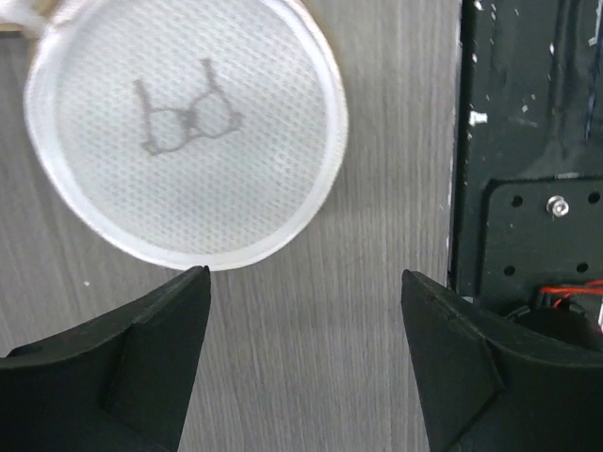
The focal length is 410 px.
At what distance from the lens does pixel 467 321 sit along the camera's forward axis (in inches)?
3.61

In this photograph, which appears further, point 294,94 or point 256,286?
point 256,286

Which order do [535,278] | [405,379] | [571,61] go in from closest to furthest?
[571,61], [535,278], [405,379]

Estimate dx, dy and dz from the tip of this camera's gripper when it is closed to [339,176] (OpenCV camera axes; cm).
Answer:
(2.0, -4.6, 7.4)

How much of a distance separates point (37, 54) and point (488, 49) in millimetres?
227

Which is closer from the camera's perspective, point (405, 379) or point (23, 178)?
point (23, 178)

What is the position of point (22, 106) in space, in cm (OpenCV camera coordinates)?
(-14.9, -6.3, 21.9)

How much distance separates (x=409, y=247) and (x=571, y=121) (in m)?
0.10

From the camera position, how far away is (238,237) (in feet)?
0.77

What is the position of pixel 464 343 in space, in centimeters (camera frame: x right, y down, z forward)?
(3.6, 2.6, 8.8)

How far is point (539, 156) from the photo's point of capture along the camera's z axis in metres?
0.21

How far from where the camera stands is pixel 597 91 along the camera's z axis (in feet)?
0.65

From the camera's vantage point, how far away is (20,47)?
209 millimetres

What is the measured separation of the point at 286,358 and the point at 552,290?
0.535 ft

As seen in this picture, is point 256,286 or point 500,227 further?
point 256,286

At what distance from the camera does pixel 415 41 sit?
198 millimetres

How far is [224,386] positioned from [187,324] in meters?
0.17

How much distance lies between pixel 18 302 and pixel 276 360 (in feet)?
0.55

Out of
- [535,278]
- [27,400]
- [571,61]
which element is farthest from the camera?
[535,278]

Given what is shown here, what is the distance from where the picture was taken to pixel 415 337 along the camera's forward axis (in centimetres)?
12.8

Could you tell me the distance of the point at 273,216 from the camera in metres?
0.23

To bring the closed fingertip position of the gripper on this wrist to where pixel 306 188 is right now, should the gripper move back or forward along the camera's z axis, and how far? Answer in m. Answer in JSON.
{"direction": "forward", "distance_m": 0.074}

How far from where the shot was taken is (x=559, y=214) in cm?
21.4

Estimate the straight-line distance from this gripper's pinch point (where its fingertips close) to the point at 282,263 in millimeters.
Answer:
91

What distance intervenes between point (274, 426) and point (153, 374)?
0.687 ft

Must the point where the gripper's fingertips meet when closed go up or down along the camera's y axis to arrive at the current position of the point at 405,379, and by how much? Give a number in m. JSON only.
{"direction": "down", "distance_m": 0.081}

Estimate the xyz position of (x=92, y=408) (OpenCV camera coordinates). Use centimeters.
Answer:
(-3.6, 3.1, 7.0)
